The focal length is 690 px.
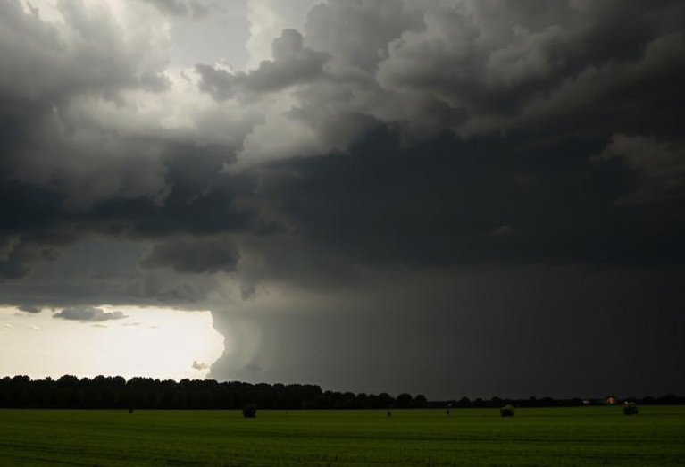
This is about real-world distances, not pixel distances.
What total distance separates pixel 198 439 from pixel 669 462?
34292 mm

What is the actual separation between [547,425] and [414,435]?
20264 mm

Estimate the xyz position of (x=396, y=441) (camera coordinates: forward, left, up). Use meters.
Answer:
(49.41, -3.90, -14.91)

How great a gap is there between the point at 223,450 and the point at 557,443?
21.6 metres

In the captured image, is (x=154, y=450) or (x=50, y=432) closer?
(x=154, y=450)

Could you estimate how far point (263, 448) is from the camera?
141 ft

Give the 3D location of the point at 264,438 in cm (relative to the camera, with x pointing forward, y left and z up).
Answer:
(5375, 606, -1602)

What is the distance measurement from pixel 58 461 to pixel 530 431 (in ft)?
128

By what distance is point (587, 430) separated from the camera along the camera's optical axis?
192 ft

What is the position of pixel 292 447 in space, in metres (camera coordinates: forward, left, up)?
(43.66, 3.17, -13.57)

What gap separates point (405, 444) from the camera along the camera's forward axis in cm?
4669

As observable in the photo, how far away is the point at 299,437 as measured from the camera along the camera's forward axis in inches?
2142

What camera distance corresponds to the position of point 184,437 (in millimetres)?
57312

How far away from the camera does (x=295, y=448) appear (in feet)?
141

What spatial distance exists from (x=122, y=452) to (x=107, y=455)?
2408 mm

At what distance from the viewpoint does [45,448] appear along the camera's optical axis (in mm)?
44938

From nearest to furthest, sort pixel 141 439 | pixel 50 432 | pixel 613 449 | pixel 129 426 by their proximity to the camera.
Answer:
pixel 613 449 < pixel 141 439 < pixel 50 432 < pixel 129 426

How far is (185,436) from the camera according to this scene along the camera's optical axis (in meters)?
58.7

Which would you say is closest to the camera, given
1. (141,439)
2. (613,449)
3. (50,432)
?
(613,449)

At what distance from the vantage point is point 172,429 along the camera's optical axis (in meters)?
70.8

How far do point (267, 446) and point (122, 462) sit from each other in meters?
12.2

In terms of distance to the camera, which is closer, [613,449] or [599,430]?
[613,449]

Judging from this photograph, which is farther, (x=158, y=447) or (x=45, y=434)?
(x=45, y=434)
